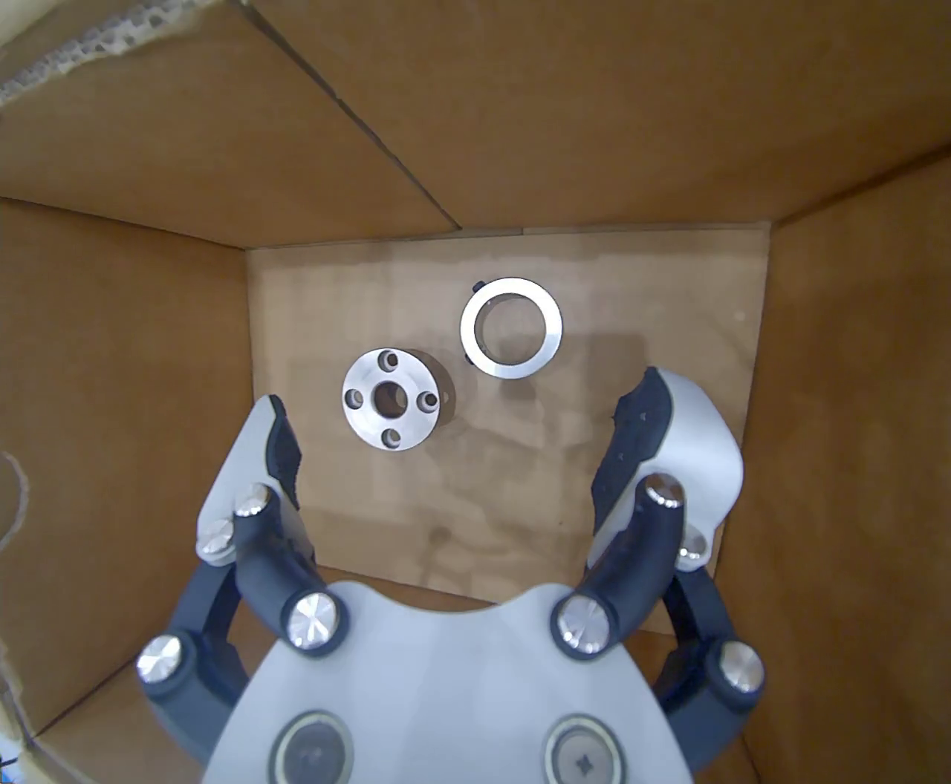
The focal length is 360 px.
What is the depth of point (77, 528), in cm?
14.8
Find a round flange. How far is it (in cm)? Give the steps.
Location: (516, 286)
Edges: (460, 328), (562, 328)
Size in the image = 562 - 460 = 102 px
Actual size ≈ 5.0 cm
Depth = focal length * actual size / size in the image = 360 * 5.0 / 102 = 17.6 cm
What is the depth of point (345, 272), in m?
0.213
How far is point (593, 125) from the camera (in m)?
0.081
